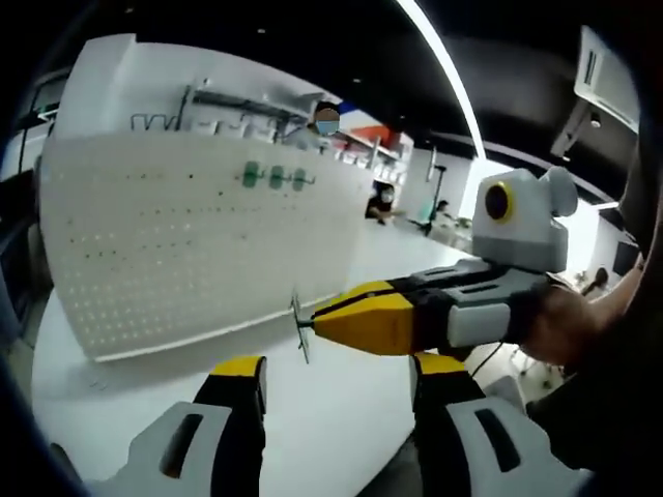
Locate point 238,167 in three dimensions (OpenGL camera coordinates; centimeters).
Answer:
(-15.1, 13.5, -30.4)

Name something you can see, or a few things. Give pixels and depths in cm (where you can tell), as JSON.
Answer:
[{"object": "white perforated mounting plate", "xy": [176, 244], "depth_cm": 27.3}, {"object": "white table", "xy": [321, 420], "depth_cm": 26.7}, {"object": "thin metal wire", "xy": [300, 327]}]

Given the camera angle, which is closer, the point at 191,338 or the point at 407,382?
the point at 191,338

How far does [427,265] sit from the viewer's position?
1.109 metres

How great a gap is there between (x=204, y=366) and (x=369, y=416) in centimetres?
29.5

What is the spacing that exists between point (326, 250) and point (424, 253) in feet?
3.338

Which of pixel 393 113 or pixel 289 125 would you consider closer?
pixel 289 125

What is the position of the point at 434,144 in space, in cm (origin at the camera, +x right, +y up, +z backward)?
(257.9, 281.8, -479.0)

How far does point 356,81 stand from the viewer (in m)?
2.565

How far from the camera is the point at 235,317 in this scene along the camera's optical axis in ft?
1.342

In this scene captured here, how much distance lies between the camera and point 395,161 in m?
4.394

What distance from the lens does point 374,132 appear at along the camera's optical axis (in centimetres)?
400.8

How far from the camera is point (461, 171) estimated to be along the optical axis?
4600 mm

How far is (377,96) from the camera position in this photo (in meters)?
3.093

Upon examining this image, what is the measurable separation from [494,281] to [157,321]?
0.447 meters

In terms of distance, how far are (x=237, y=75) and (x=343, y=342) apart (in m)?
3.128

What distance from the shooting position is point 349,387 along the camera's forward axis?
34.2 centimetres

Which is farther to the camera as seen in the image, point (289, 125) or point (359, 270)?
point (289, 125)
